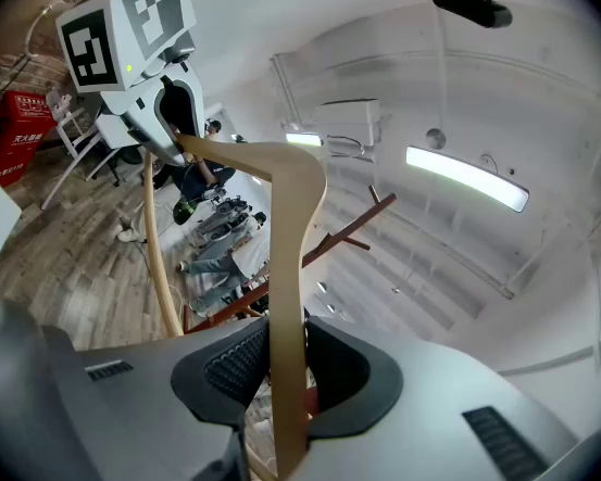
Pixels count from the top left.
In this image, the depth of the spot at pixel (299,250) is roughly 0.10 m.
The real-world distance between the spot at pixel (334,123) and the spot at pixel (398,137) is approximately 0.81 m.
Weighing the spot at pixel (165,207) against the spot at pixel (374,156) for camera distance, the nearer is the spot at pixel (374,156).
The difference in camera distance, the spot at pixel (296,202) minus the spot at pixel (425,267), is -2.73 m.
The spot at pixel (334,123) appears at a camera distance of 1.70 m.
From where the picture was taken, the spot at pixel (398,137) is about 1.64 m away.
